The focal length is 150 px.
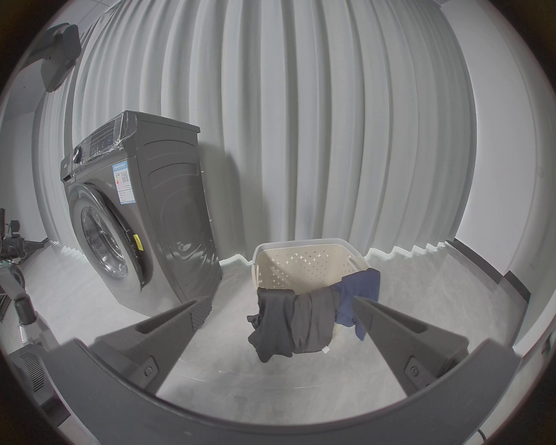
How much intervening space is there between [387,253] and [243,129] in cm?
128.1

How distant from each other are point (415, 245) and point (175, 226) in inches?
64.67

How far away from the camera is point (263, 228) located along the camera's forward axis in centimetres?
97.9

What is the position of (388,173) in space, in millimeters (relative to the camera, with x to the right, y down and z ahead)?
(715, -321, 823)

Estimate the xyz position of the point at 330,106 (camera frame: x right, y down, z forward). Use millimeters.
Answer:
(287, -638, 680)

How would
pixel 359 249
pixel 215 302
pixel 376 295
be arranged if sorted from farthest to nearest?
pixel 359 249
pixel 215 302
pixel 376 295

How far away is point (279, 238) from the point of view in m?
0.951

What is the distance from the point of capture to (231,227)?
3.078ft

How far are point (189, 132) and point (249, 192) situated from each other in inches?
16.93

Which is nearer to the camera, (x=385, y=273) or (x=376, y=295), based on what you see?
(x=376, y=295)

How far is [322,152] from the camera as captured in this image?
74.1cm

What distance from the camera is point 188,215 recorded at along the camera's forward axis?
0.542 meters

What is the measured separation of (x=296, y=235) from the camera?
98.5 centimetres

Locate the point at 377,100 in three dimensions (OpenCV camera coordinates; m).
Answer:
(0.561, -0.691, 0.611)

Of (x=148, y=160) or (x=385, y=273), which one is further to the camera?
(x=385, y=273)

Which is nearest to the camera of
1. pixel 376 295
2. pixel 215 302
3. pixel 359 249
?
pixel 376 295

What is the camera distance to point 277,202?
863 mm

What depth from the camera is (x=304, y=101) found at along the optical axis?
65.4 centimetres

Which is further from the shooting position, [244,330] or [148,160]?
[244,330]

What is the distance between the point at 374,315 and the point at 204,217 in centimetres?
72.3

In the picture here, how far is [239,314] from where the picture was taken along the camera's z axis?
64.7cm

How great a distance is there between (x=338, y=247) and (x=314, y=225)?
30.7 centimetres

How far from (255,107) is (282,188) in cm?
46.7
